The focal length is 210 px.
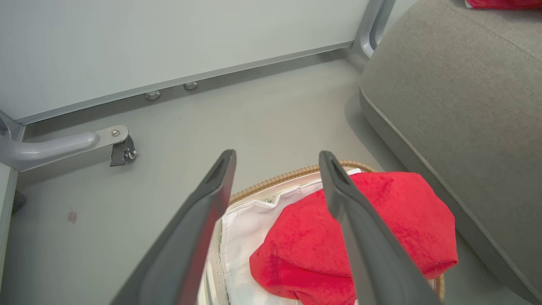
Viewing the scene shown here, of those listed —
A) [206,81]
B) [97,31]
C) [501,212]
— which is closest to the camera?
[501,212]

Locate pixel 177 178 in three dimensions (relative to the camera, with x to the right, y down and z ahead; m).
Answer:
(-0.215, 0.075, 0.463)

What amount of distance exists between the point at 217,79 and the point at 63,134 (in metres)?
0.44

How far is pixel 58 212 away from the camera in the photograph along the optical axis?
403mm

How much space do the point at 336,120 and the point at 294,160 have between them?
18.8cm

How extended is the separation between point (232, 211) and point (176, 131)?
333 mm

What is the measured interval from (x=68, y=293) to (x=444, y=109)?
723mm

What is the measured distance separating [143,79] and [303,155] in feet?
1.43

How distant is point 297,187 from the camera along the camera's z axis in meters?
0.35

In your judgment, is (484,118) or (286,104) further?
(286,104)

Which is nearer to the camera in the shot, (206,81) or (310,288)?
(310,288)

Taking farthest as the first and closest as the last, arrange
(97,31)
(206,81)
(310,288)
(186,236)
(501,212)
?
1. (206,81)
2. (97,31)
3. (501,212)
4. (310,288)
5. (186,236)

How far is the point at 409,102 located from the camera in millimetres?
388

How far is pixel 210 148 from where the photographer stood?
51.3cm

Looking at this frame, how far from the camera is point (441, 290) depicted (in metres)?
0.25

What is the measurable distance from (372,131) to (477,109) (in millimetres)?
287

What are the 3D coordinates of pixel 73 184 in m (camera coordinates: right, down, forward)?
(-0.444, 0.088, 0.437)

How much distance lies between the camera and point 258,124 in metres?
0.57

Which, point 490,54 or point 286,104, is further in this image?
point 286,104

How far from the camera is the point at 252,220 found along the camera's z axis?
328mm

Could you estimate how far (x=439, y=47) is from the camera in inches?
12.66

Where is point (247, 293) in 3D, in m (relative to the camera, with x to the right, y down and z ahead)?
(-0.037, 0.219, 0.297)

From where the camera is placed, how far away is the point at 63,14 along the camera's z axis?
33.0 centimetres
